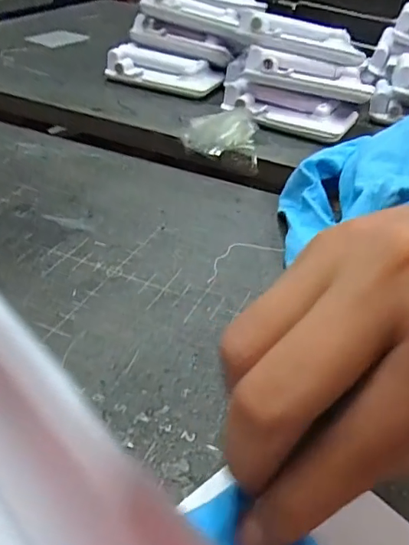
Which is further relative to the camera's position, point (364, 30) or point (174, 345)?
point (364, 30)

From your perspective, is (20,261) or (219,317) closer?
(219,317)

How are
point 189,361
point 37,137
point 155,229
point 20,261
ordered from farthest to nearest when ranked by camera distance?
point 37,137
point 155,229
point 20,261
point 189,361

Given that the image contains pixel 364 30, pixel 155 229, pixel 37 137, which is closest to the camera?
pixel 155 229

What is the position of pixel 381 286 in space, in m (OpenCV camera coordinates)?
(0.041, 0.003, 0.110)

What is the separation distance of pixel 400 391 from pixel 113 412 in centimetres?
11.3

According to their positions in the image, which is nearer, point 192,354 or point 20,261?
point 192,354

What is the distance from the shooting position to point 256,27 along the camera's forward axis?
1.365 ft

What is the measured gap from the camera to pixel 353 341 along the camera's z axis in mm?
109

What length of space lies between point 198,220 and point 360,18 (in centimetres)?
40.5

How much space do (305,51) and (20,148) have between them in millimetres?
241

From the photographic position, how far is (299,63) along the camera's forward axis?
0.410 meters

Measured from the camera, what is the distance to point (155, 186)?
1.058 ft

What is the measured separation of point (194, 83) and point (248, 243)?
0.790ft

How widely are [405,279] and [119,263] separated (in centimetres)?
17.4

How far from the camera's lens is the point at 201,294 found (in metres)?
0.239

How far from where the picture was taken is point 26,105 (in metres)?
0.434

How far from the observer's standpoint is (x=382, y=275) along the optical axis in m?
0.111

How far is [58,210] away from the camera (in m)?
0.296

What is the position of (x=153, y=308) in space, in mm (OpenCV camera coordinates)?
(-24, 18, 228)

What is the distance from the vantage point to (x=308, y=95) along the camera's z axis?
1.330 ft

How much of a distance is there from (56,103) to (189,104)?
115 mm

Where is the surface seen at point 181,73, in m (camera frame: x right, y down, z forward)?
(-0.021, -0.184, 0.466)
